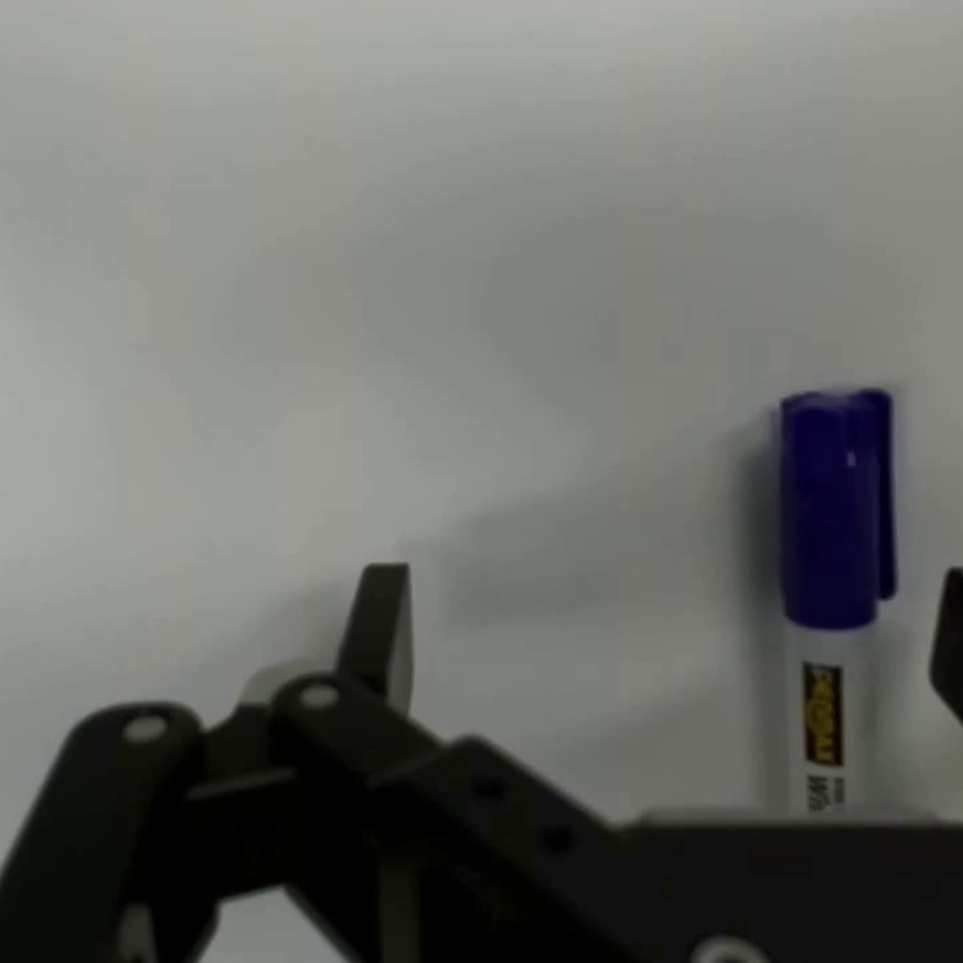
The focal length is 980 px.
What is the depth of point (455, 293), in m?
0.159
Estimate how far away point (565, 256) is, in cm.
15.7
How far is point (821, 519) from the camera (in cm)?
15.7
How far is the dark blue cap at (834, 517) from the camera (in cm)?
15.8
